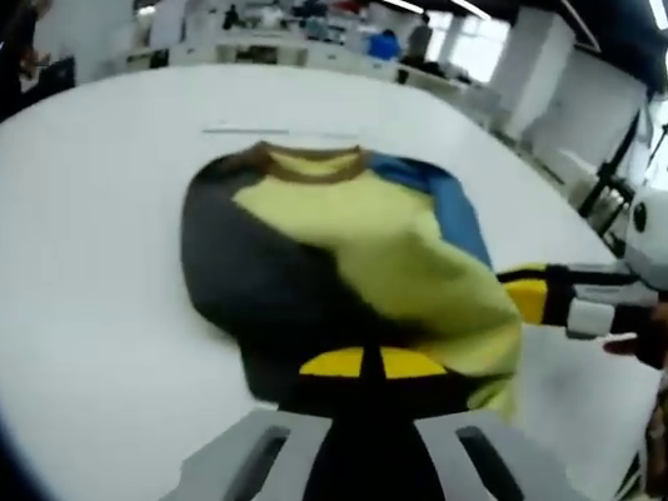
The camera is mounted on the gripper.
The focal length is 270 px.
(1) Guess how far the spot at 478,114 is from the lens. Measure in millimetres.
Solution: 1975 mm
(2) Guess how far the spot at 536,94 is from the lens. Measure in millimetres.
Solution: 2526 mm
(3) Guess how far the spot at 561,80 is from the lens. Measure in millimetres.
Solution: 2415 mm
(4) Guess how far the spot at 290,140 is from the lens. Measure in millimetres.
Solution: 330 mm
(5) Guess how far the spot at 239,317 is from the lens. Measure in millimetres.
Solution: 128 mm
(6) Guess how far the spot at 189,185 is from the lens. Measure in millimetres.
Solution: 196 mm
